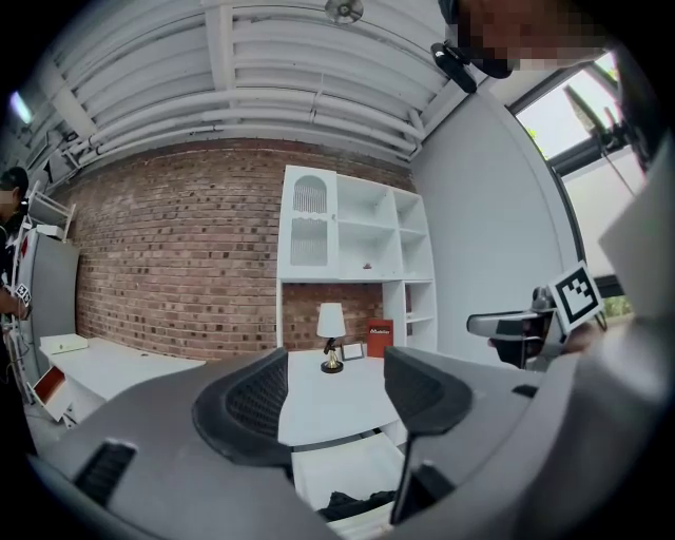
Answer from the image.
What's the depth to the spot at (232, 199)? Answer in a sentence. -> The spot at (232, 199) has a depth from the camera of 1001 millimeters.
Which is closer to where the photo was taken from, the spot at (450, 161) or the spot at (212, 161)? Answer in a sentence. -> When the spot at (450, 161) and the spot at (212, 161) are compared by distance to the camera, the closer is the spot at (212, 161).
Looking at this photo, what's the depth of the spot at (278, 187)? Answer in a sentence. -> The spot at (278, 187) lies at roughly 1119 millimeters from the camera.
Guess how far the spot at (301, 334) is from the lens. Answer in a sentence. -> Relative to the camera, the spot at (301, 334) sits at a depth of 1000 millimeters.
